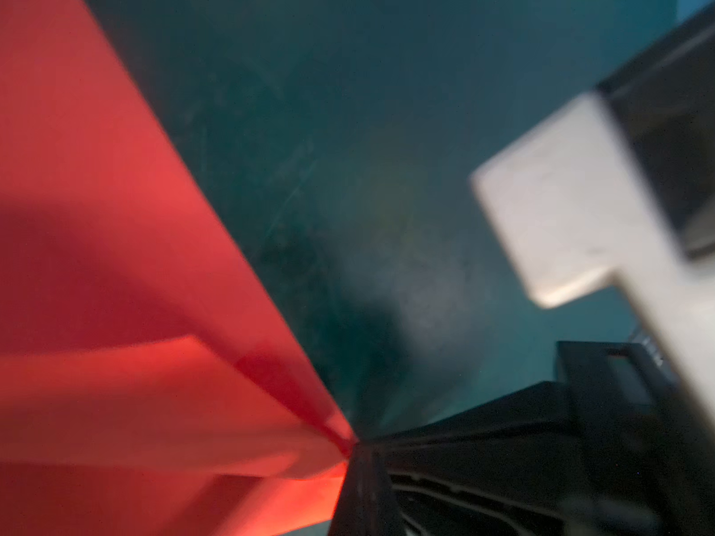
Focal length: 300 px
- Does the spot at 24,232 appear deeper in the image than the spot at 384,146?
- No.
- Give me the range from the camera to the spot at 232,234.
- 89 mm.
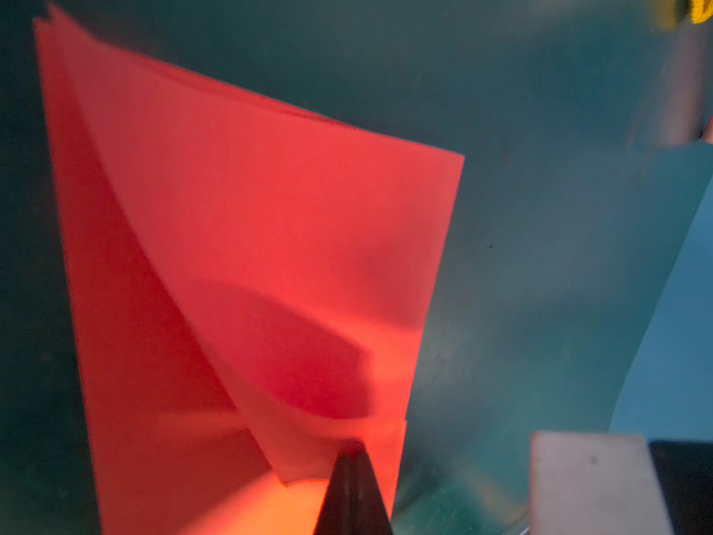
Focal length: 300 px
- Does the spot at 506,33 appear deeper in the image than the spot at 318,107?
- Yes.
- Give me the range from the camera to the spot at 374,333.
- 98 mm.
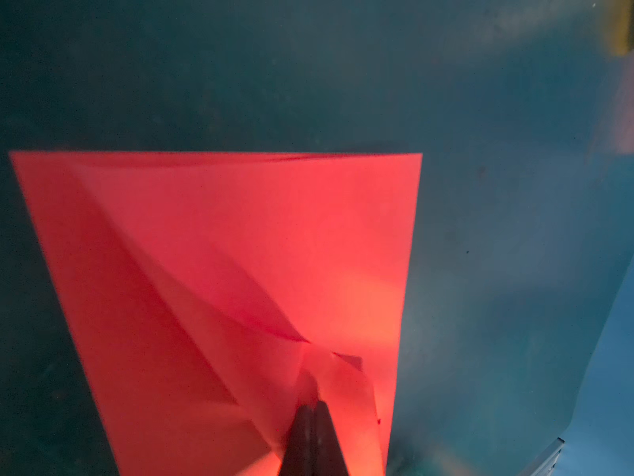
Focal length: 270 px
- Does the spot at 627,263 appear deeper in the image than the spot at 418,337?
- Yes.
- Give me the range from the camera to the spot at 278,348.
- 77 mm.
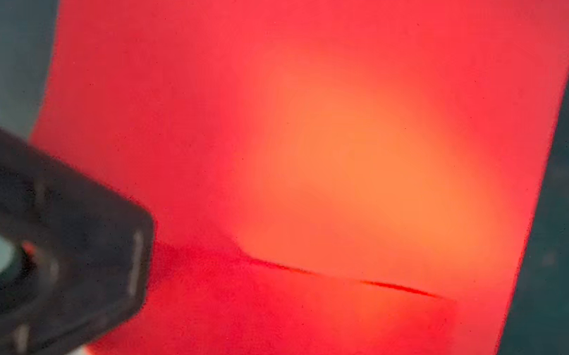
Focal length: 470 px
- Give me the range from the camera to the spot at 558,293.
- 93 mm.
